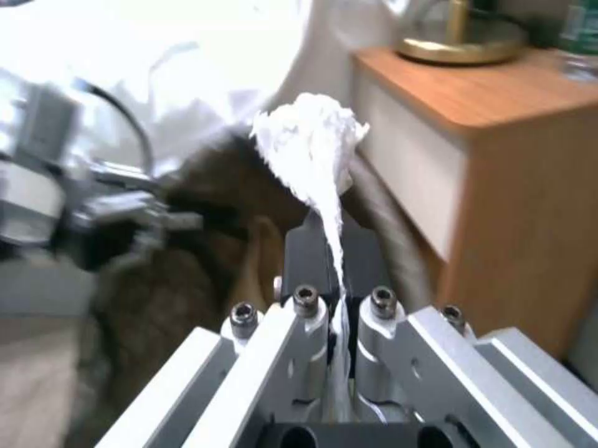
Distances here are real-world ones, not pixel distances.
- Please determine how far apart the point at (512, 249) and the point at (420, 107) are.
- 19.8cm
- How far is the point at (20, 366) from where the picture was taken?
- 69.8cm
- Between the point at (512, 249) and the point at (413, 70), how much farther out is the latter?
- 7.8cm
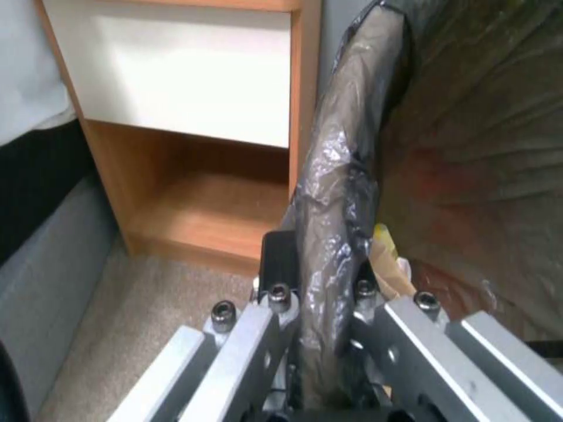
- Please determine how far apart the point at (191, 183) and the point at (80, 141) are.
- 24.8cm
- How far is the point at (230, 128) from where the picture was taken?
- 43.1cm
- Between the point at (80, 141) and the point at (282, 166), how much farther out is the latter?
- 24.6cm
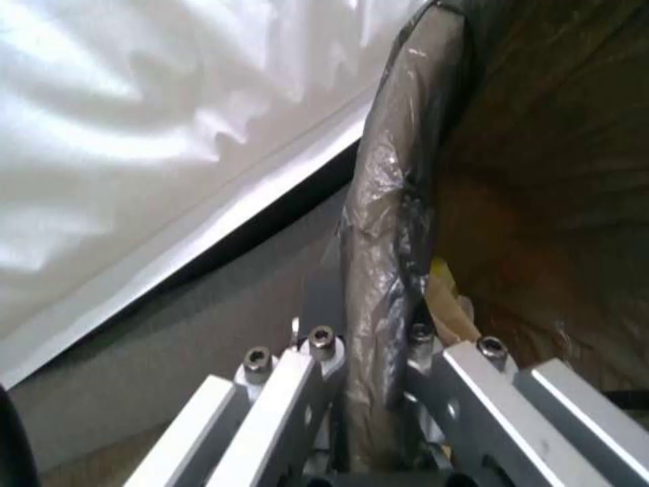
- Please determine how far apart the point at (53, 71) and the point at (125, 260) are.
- 12.5cm
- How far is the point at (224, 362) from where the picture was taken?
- 42.5cm
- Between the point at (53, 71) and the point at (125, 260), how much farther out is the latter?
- 7.3cm
